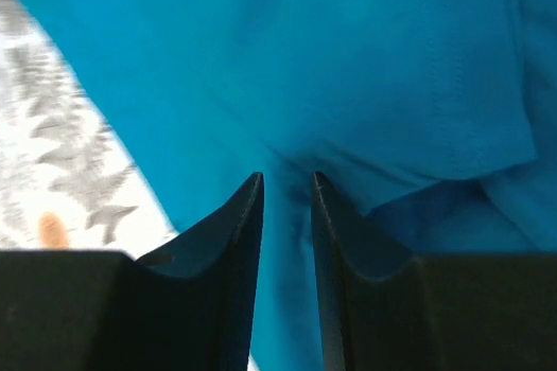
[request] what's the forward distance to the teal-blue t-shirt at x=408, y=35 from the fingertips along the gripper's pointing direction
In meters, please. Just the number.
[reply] 0.026
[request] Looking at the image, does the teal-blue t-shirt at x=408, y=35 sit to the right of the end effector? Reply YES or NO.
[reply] YES
